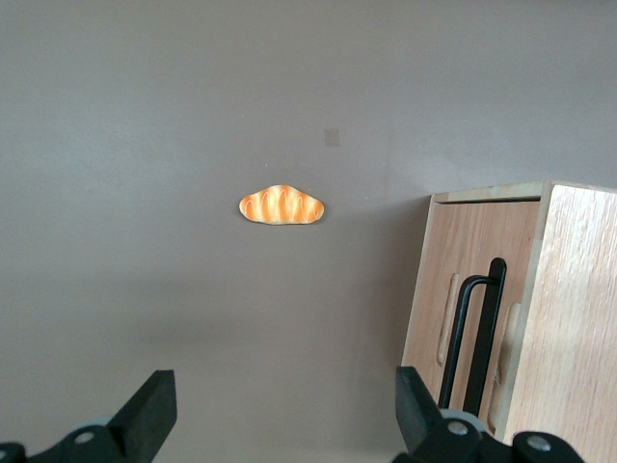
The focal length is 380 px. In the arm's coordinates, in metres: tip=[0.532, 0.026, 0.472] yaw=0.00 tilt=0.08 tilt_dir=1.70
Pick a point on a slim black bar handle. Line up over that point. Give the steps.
Slim black bar handle: at (485, 333)
Where the gripper would land: (305, 244)
Error right in the image ≈ 0.185 m
Error up in the image ≈ -0.065 m
Image right, in the arm's axes = (cos(yaw), sin(yaw)) = (cos(0.00), sin(0.00)) = (1.000, 0.000)
Image up, in the arm's axes = (-sin(yaw), cos(yaw)) = (0.000, 1.000)
Move = error right * image right + error up * image up = 0.185 * (1.000, 0.000) + (-0.065) * (0.000, 1.000) = (0.185, -0.065) m
New position = tip + move = (0.532, 0.026) + (0.185, -0.065) = (0.717, -0.039) m
Distance to move = sqrt(0.185^2 + (-0.065)^2) = 0.196 m
Lined up to begin with (within 0.02 m)? 0.196 >= 0.02, so no
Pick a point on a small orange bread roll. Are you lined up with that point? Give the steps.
Small orange bread roll: at (281, 206)
Where the gripper would land: (305, 244)
Error right in the image ≈ -0.036 m
Error up in the image ≈ 0.064 m
Image right, in the arm's axes = (cos(yaw), sin(yaw)) = (cos(0.00), sin(0.00)) = (1.000, 0.000)
Image up, in the arm's axes = (-sin(yaw), cos(yaw)) = (0.000, 1.000)
Move = error right * image right + error up * image up = -0.036 * (1.000, 0.000) + 0.064 * (0.000, 1.000) = (-0.036, 0.064) m
New position = tip + move = (0.532, 0.026) + (-0.036, 0.064) = (0.496, 0.090) m
Distance to move = sqrt((-0.036)^2 + 0.064^2) = 0.073 m
Lined up (within 0.02 m)? 0.073 >= 0.02, so no
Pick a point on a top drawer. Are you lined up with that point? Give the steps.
Top drawer: at (521, 280)
Where the gripper would land: (305, 244)
Error right in the image ≈ 0.199 m
Error up in the image ≈ -0.003 m
Image right, in the arm's axes = (cos(yaw), sin(yaw)) = (cos(0.00), sin(0.00)) = (1.000, 0.000)
Image up, in the arm's axes = (-sin(yaw), cos(yaw)) = (0.000, 1.000)
Move = error right * image right + error up * image up = 0.199 * (1.000, 0.000) + (-0.003) * (0.000, 1.000) = (0.199, -0.003) m
New position = tip + move = (0.532, 0.026) + (0.199, -0.003) = (0.731, 0.023) m
Distance to move = sqrt(0.199^2 + (-0.003)^2) = 0.199 m
Lined up (within 0.02 m)? 0.199 >= 0.02, so no
